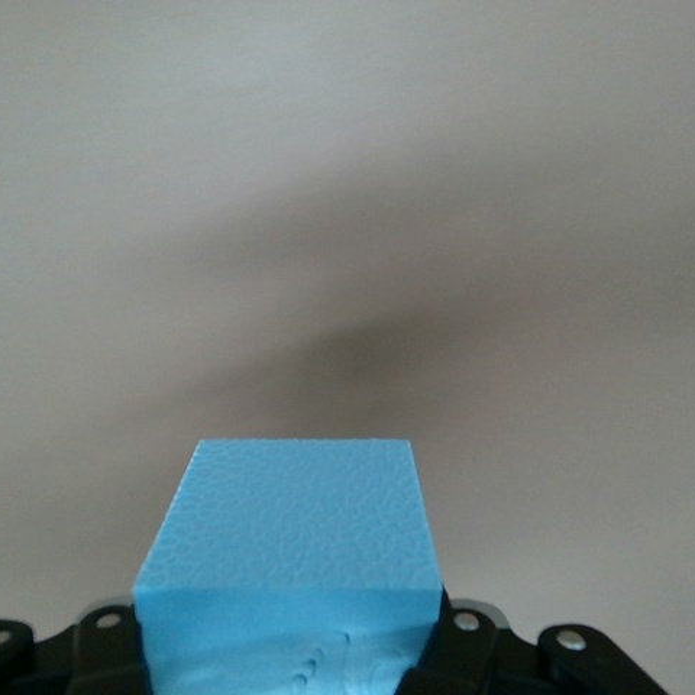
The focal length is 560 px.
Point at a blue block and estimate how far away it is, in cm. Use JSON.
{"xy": [290, 578], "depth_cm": 10.9}
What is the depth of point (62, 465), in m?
0.33
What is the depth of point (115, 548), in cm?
35.4
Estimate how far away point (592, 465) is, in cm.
34.4
